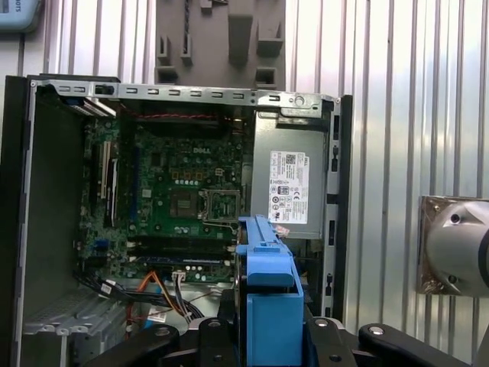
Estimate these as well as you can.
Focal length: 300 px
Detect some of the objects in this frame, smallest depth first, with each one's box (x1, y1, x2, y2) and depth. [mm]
- blue plastic device: [236, 216, 303, 366], 112 mm
- silver metal cylinder: [426, 201, 489, 297], 433 mm
- green computer motherboard: [77, 116, 253, 283], 464 mm

